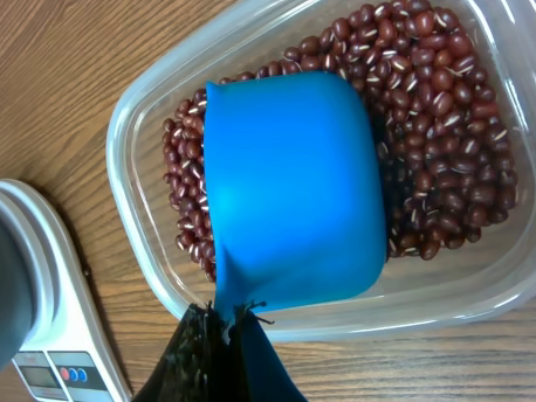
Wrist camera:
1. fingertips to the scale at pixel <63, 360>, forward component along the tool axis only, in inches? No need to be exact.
7 inches
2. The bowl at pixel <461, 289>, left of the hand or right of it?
right
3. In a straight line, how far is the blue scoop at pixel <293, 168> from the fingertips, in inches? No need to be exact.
2 inches
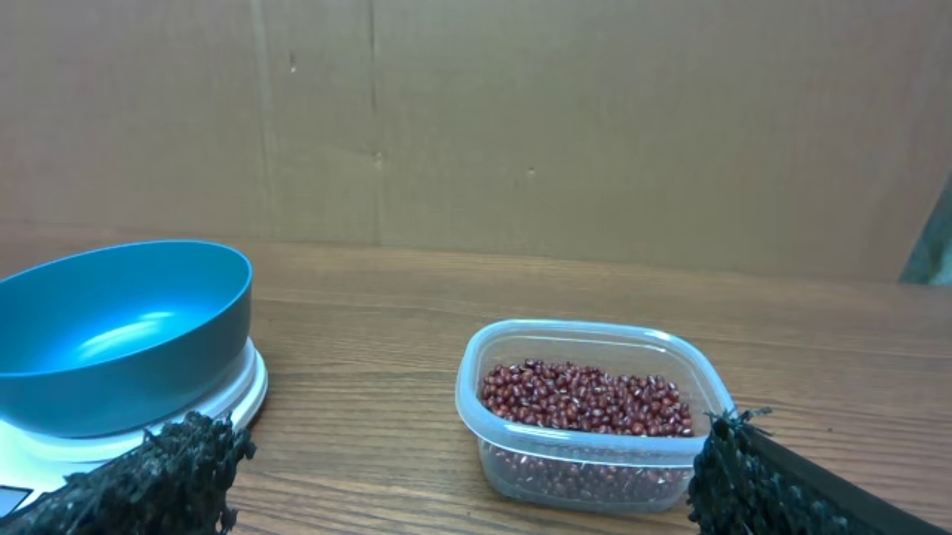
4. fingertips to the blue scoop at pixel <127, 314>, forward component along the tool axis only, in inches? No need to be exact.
10 inches
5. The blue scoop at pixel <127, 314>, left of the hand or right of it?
left
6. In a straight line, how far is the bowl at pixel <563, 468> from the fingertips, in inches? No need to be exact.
8 inches
